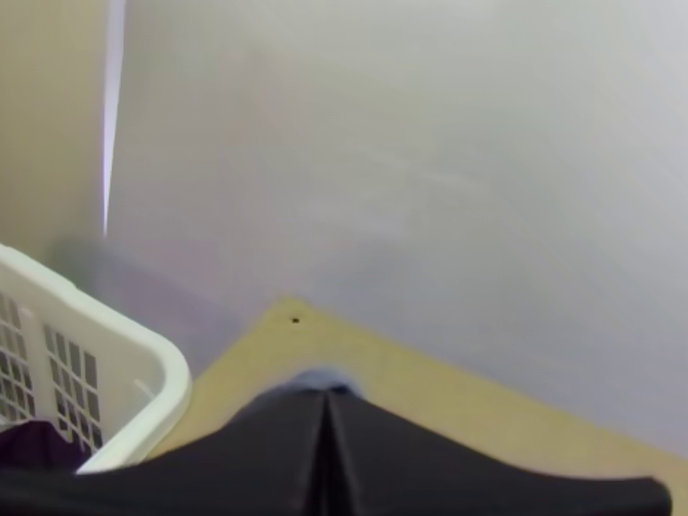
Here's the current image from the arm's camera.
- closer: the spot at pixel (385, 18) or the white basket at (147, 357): The white basket at (147, 357).
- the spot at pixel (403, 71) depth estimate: 46.4cm.
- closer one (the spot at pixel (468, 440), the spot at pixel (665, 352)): The spot at pixel (468, 440).
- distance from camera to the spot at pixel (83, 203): 73.8cm.
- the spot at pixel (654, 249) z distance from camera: 42.2cm.
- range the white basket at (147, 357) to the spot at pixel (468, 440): 24.3cm.
